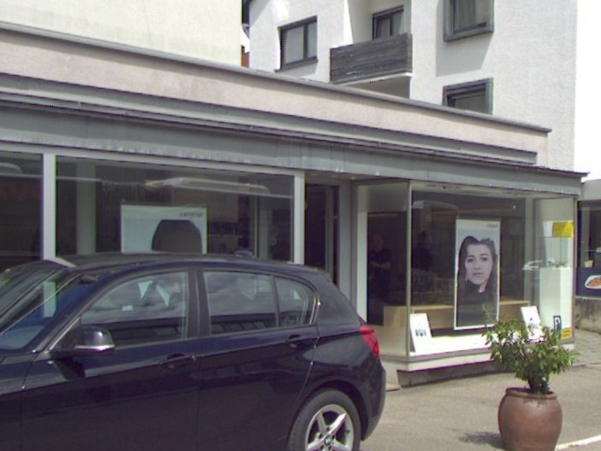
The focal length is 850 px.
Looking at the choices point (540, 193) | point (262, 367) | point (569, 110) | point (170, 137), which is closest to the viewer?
point (262, 367)

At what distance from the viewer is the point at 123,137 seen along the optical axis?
6.66 m

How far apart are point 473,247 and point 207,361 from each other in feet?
20.8

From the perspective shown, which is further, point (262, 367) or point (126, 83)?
point (126, 83)

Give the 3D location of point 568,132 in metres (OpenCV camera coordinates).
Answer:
(5.67, -1.88, 18.45)

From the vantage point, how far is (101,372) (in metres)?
4.10

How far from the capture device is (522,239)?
12.2m

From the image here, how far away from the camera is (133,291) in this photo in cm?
553

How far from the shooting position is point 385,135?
9914 mm

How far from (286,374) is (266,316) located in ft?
2.17

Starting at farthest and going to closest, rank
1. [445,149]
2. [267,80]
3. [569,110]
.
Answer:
[569,110] → [445,149] → [267,80]

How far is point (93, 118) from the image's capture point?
651 cm

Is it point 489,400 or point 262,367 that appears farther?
point 489,400

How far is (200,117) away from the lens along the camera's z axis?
812 centimetres

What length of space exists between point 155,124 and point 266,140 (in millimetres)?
1184

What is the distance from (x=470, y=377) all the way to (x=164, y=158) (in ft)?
15.3

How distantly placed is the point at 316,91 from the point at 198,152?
235 cm

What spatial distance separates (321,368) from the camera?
5.17 metres

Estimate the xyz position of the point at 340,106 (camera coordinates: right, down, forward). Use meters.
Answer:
(0.42, -1.25, 9.35)

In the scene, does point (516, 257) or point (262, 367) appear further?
point (516, 257)

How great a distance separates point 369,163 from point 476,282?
2593mm

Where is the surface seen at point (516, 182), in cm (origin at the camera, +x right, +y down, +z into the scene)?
(257, -49, 1037)

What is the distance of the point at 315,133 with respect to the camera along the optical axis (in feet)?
30.0
